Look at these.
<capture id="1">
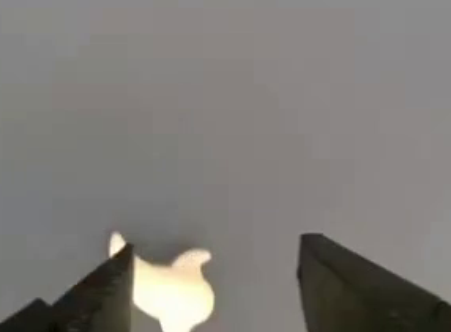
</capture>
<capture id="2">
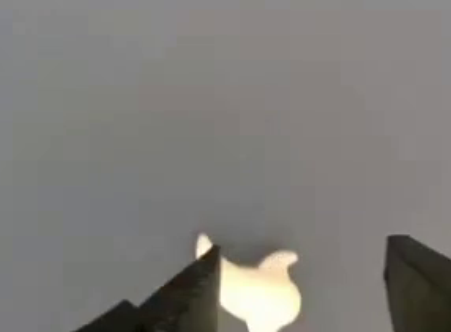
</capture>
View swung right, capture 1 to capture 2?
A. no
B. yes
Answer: A.
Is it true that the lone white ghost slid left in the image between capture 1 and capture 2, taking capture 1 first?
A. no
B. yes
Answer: A.
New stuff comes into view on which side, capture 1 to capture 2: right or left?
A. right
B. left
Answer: B.
